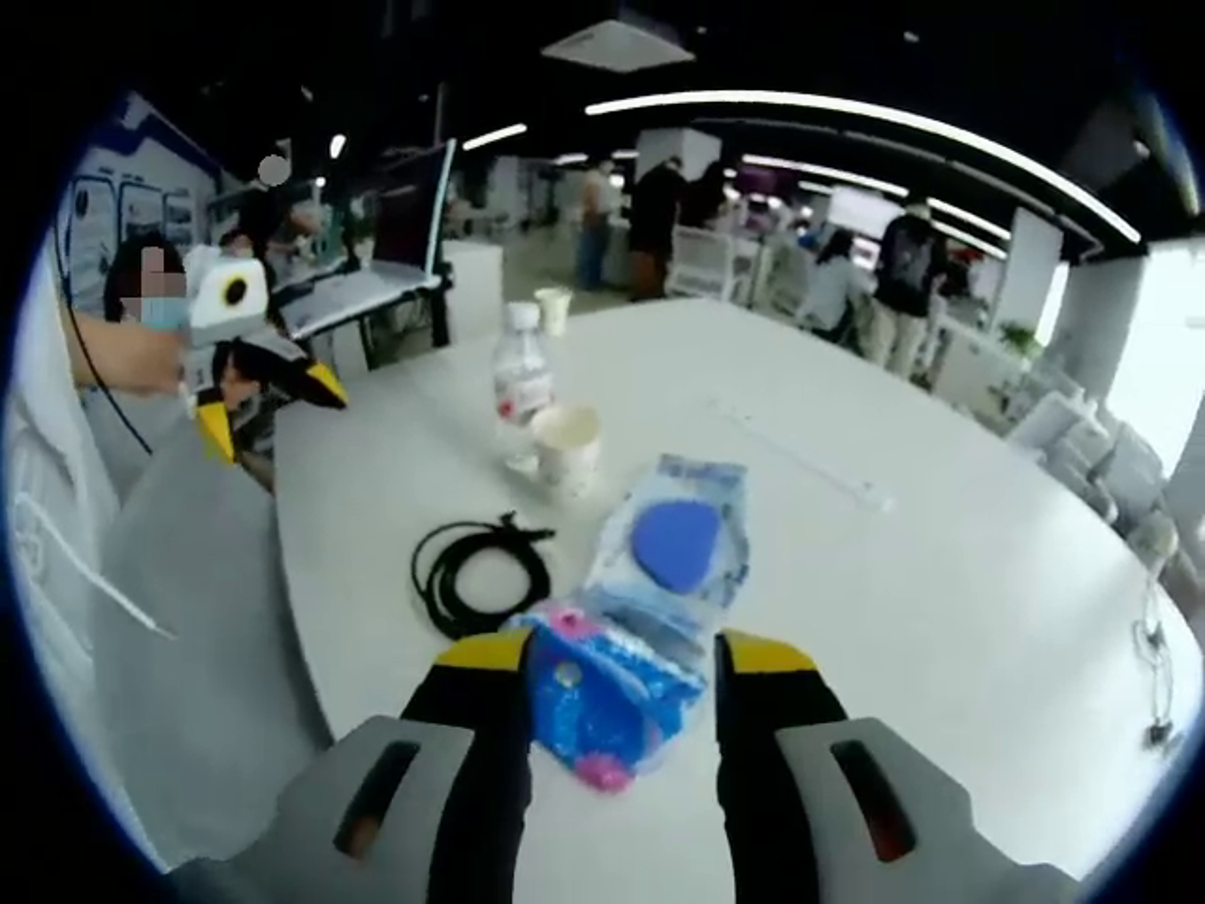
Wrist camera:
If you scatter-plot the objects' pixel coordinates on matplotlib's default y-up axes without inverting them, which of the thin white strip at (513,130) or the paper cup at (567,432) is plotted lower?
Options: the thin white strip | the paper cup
the thin white strip
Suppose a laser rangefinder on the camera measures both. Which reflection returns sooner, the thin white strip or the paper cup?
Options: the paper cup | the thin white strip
the paper cup
